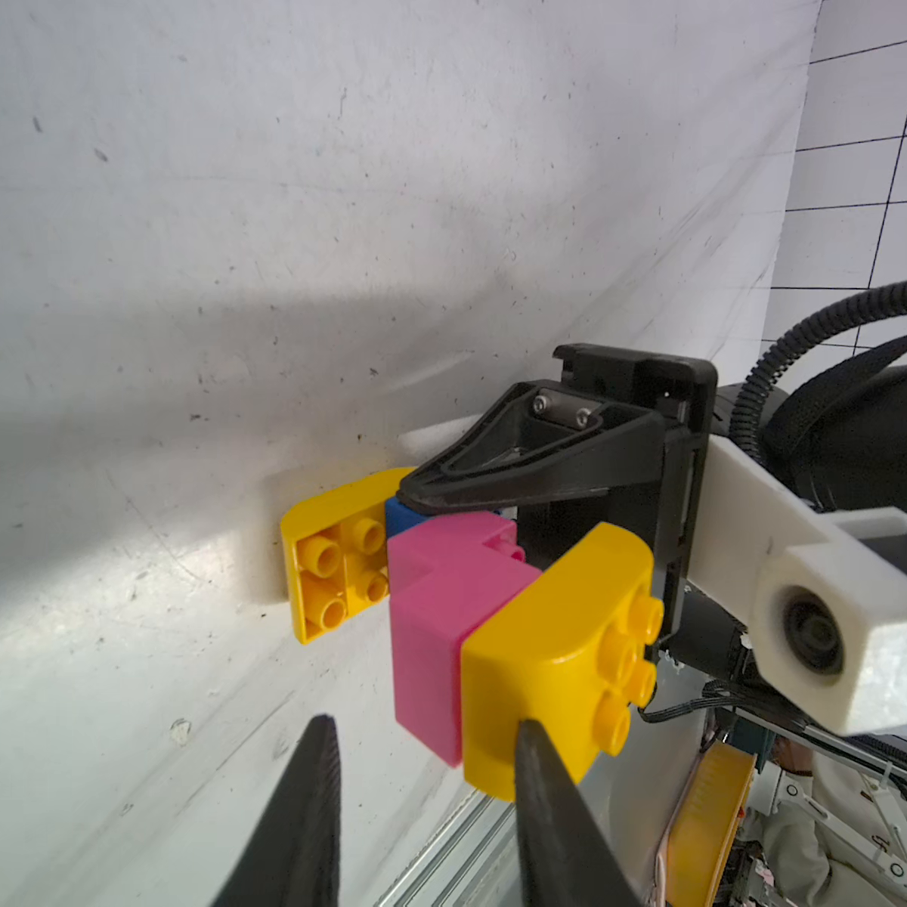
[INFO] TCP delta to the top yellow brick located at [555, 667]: right by 2.1 cm, up by 1.6 cm, forward by 0.2 cm
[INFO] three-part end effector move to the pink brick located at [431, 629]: left by 0.1 cm, up by 1.3 cm, forward by 1.4 cm
